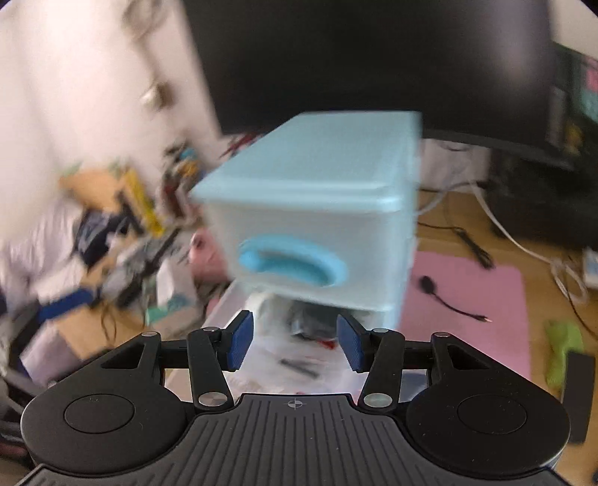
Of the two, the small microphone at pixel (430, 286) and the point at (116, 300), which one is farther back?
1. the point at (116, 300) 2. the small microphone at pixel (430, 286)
1.
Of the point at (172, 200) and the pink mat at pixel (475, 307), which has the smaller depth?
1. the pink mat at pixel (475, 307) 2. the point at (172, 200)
1.
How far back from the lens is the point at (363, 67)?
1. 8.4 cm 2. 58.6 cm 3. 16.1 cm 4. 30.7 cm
4.
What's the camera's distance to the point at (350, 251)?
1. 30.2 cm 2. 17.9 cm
2.
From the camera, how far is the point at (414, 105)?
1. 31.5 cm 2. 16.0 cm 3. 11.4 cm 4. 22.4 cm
1.
